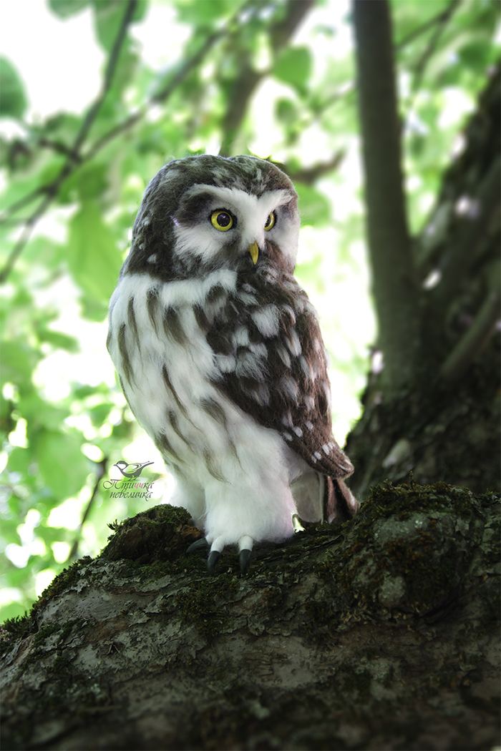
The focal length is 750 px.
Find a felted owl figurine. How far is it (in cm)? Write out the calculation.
Location: (227, 353)
Opposite edges: (188, 158), (245, 569)
Size in pixels = sqrt((245 - 188)**2 + (569 - 158)**2) = 415 px
Real size ~ 23.0 cm
Distance from the camera = focal length * real size / size in pixels = 750 * 23.0 / 415 = 41.6 cm
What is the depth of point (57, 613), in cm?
36.3
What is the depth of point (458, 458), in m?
0.52
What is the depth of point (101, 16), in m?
0.61
